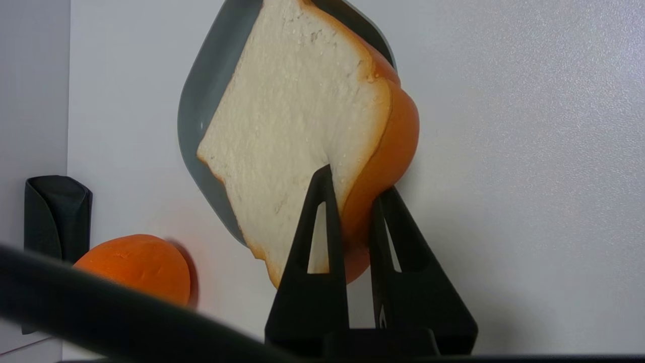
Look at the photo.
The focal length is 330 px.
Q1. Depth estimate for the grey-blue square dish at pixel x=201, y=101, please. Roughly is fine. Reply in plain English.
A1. Estimated at 0.21 m.

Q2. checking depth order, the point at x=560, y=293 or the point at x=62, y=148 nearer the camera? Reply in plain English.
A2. Closer: the point at x=560, y=293

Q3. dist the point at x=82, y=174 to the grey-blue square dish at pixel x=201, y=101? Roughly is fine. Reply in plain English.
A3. About 0.24 m apart.

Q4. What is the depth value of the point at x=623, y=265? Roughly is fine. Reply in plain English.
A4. Approximately 0.11 m.

